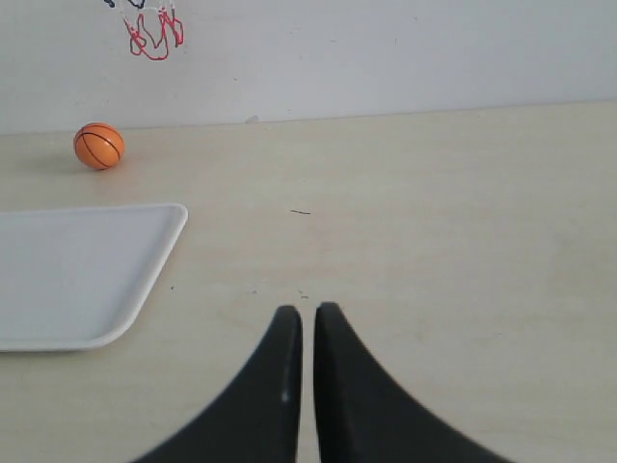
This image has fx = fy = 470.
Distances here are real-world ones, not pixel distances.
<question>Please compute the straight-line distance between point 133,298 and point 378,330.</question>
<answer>~0.205 m.</answer>
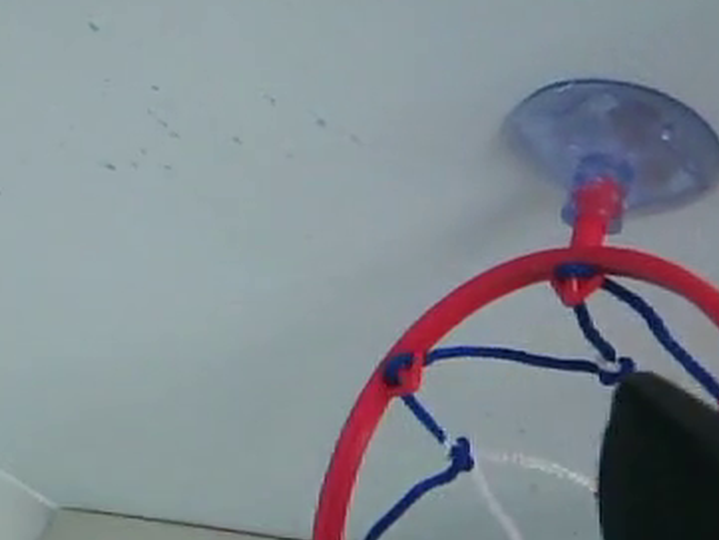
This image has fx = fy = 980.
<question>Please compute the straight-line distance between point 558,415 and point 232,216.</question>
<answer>~0.123 m.</answer>
